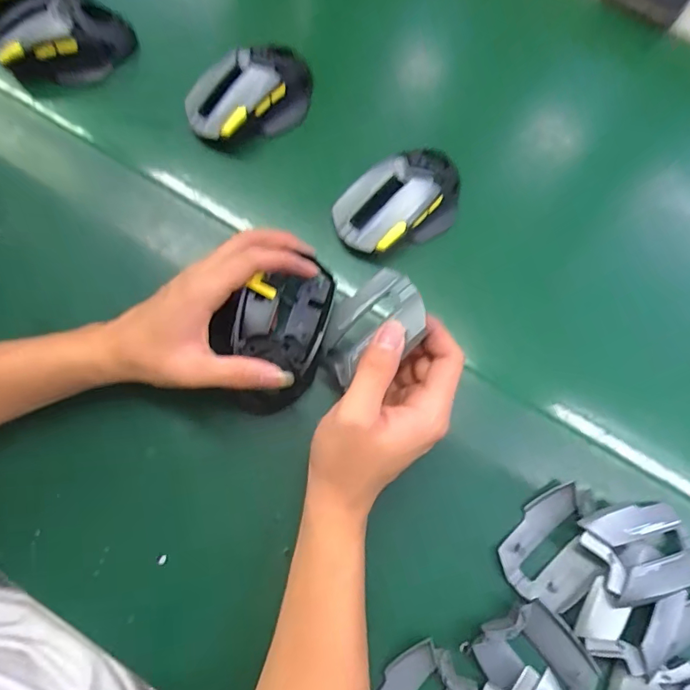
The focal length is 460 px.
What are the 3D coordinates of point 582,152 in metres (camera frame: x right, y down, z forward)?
(0.549, -0.443, 1.065)

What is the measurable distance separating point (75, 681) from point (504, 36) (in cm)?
100.7

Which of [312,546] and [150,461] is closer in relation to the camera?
[312,546]

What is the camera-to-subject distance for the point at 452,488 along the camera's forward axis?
0.33 meters

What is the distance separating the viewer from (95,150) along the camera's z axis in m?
0.43

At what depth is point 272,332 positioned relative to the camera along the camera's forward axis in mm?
318

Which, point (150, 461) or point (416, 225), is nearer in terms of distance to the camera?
point (150, 461)

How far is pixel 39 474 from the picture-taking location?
0.33 m

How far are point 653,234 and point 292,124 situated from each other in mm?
773

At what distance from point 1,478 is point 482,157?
1180 millimetres

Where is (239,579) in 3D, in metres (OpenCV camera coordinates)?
(-0.075, 0.165, 0.325)

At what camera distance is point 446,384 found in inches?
10.78

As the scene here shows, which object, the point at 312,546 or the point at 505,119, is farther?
the point at 505,119

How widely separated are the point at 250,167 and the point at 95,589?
36.5 centimetres

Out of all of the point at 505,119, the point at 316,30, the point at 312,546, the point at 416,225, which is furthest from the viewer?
the point at 505,119

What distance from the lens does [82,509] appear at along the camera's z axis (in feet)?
1.09

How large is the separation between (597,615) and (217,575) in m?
0.26

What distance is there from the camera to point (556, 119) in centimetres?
101.3

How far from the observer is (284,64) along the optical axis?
0.40m

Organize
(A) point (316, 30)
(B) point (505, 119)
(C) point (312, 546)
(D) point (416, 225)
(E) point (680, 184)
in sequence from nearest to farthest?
(C) point (312, 546) < (D) point (416, 225) < (A) point (316, 30) < (E) point (680, 184) < (B) point (505, 119)

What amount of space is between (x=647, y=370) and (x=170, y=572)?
89.6cm

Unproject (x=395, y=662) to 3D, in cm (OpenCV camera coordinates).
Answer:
(3.4, 21.2, 30.8)

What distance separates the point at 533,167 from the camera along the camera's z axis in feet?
3.79
